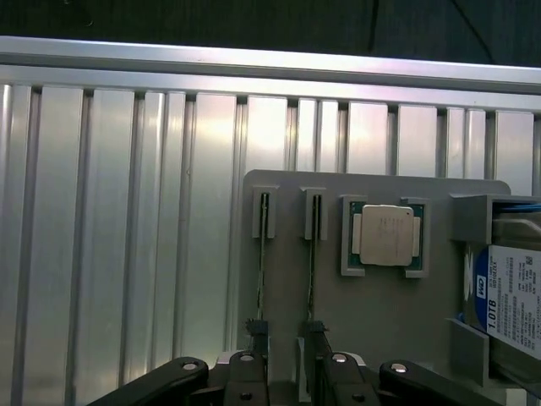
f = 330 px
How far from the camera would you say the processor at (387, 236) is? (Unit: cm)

About 23.8 centimeters

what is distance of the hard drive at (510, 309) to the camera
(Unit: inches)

About 7.8 inches

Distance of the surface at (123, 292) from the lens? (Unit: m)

About 0.253 meters

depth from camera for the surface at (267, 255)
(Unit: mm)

About 248 millimeters

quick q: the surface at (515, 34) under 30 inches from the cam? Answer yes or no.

No

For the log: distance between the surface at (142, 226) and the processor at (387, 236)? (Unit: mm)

About 183 millimeters

